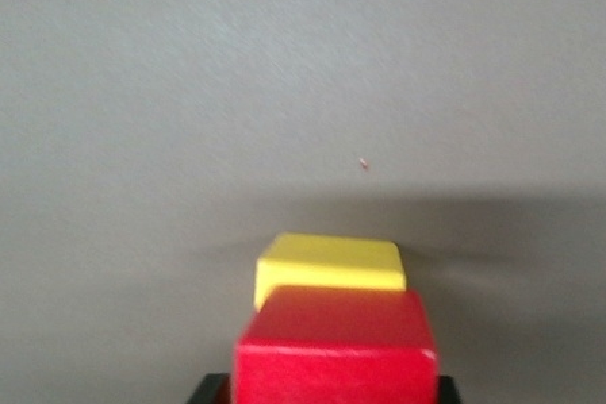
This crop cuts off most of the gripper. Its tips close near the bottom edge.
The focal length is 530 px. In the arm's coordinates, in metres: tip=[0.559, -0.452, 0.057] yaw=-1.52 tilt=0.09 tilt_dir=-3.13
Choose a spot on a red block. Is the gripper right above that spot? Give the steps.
Red block: at (337, 395)
Going straight down, the gripper lands at: (328, 401)
Gap right in the picture ≈ 0.005 m
Gap up in the picture ≈ 0.021 m
Picture right, in the arm's axes = (cos(yaw), sin(yaw)) = (cos(-1.52), sin(-1.52)) = (0.051, -0.999)
Picture up, in the arm's axes = (-sin(yaw), cos(yaw)) = (0.999, 0.051)
Move = gap right × picture right + gap up × picture up = 0.005 × (0.051, -0.999) + 0.021 × (0.999, 0.051) = (0.021, -0.004) m
Goal = tip + move = (0.559, -0.452) + (0.021, -0.004) = (0.580, -0.456) m
Distance to move = √(0.021² + (-0.004)²) = 0.021 m
Lined up (within 0.02 m)? 0.021 ≥ 0.02, so no
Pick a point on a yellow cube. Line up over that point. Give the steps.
Yellow cube: at (330, 264)
Going straight down, the gripper lands at: (328, 401)
Gap right in the picture ≈ 0.001 m
Gap up in the picture ≈ 0.040 m
Picture right, in the arm's axes = (cos(yaw), sin(yaw)) = (cos(-1.52), sin(-1.52)) = (0.051, -0.999)
Picture up, in the arm's axes = (-sin(yaw), cos(yaw)) = (0.999, 0.051)
Move = gap right × picture right + gap up × picture up = 0.001 × (0.051, -0.999) + 0.040 × (0.999, 0.051) = (0.040, 0.001) m
Goal = tip + move = (0.559, -0.452) + (0.040, 0.001) = (0.599, -0.451) m
Distance to move = √(0.040² + 0.001²) = 0.040 m
Already lined up (within 0.02 m)? 0.040 ≥ 0.02, so no
